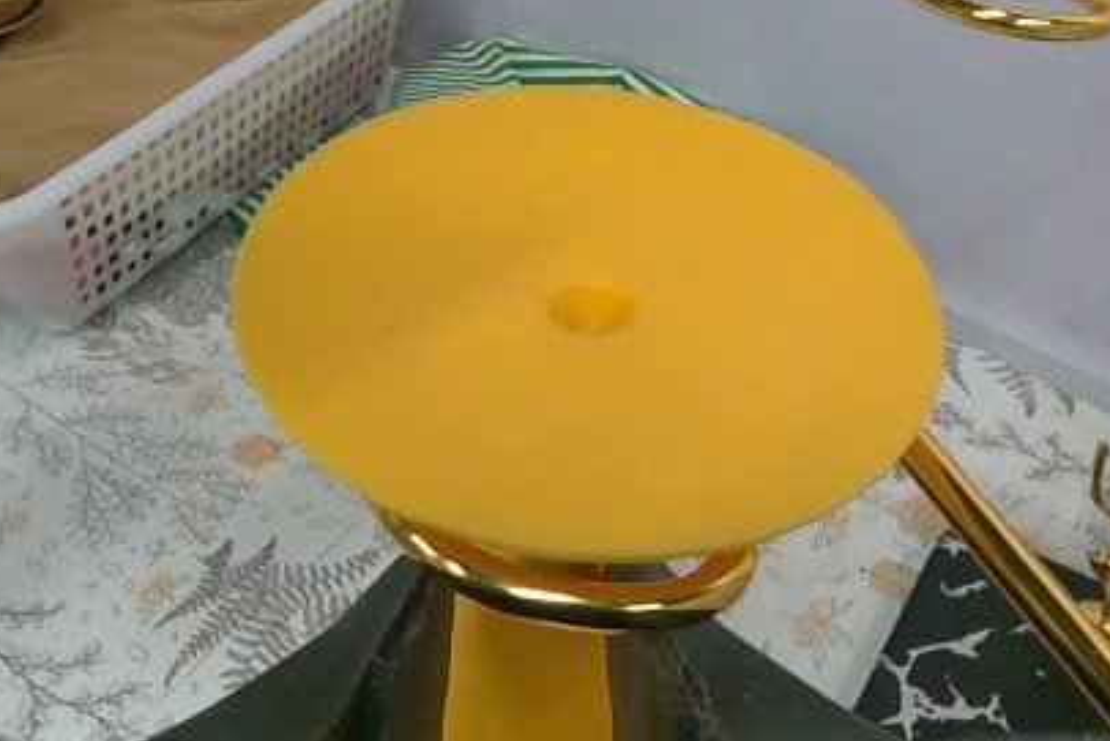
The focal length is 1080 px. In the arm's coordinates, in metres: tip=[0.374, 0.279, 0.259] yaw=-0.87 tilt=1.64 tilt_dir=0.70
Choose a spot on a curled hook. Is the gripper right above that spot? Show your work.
Curled hook: pixel (1100, 15)
Where the gripper would land: (529, 558)
Error right in the image ≈ 0.098 m
Error up in the image ≈ 0.089 m
Image right, in the arm's axes = (cos(yaw), sin(yaw)) = (cos(-0.87), sin(-0.87)) = (0.645, -0.764)
Image up, in the arm's axes = (-sin(yaw), cos(yaw)) = (0.764, 0.645)
Move = error right · image right + error up · image up = 0.098 · (0.645, -0.764) + 0.089 · (0.764, 0.645) = (0.131, -0.017) m
New position = tip + move = (0.374, 0.279) + (0.131, -0.017) = (0.505, 0.262) m
Distance to move = √(0.131² + (-0.017)²) = 0.132 m
Lined up (within 0.02 m)? 0.132 ≥ 0.02, so no
